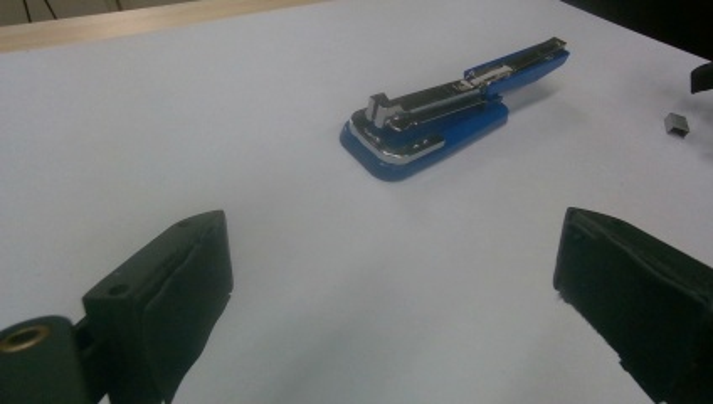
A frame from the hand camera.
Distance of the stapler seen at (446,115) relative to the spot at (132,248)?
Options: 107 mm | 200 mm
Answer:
200 mm
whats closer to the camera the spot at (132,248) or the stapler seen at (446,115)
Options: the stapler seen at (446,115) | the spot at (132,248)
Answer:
the spot at (132,248)
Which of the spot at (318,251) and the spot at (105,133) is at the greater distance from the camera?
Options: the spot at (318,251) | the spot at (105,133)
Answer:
the spot at (105,133)
